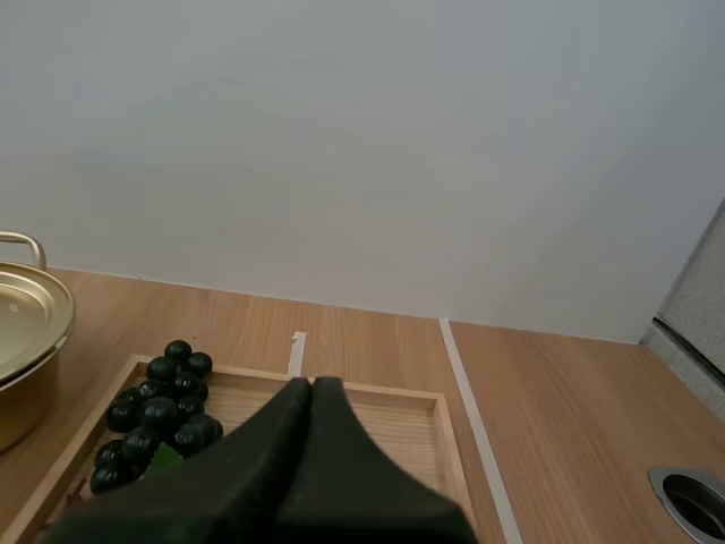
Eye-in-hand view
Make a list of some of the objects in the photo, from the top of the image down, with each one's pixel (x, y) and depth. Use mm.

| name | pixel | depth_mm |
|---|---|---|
| gold metal pot | [36, 309] | 313 |
| wooden tray | [414, 428] | 358 |

